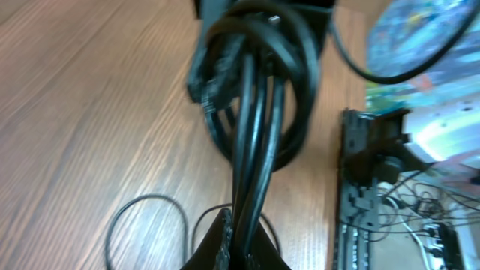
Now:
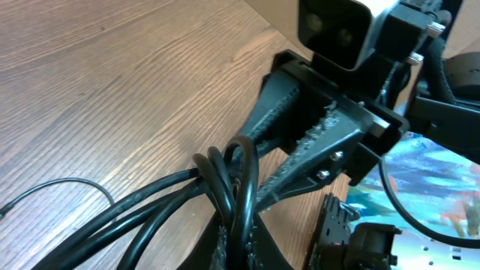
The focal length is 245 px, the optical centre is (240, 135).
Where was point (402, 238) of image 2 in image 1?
[413, 115]
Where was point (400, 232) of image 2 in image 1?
[410, 110]
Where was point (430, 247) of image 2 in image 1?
[440, 111]
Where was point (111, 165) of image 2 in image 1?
[131, 152]
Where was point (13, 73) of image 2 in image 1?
[27, 108]
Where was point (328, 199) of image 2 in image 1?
[346, 114]
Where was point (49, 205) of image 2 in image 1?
[95, 198]
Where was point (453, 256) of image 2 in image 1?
[461, 110]
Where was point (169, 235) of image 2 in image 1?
[200, 192]
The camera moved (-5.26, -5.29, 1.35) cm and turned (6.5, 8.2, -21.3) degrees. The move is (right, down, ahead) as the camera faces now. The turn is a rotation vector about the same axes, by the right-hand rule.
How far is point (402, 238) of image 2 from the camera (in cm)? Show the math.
Same point in image 1: (413, 115)
Lens distortion: small
With the camera's turn undone = (413, 115) rotated by (-6.5, -8.2, 21.3) degrees = (358, 196)
Parallax in x = 358 - 402 = -44 px
Pixels from centre = 358 - 240 = 118 px
Depth = (focal length × move right - pixels from centre × move ahead) / parallax = (245 × (-5.26) - 118 × 1.35) / (-44) = (-1288.7 - 159.3) / (-44) = -1448 / (-44) = 32.9 cm
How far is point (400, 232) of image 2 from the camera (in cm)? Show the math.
Same point in image 1: (410, 110)
Lens distortion: small
With the camera's turn undone = (410, 110) rotated by (-6.5, -8.2, 21.3) degrees = (357, 191)
Parallax in x = 357 - 400 = -43 px
Pixels from centre = 357 - 240 = 117 px
Depth = (focal length × move right - pixels from centre × move ahead) / parallax = (245 × (-5.26) - 117 × 1.35) / (-43) = (-1288.7 - 157.95) / (-43) = -1446.65 / (-43) = 33.6 cm
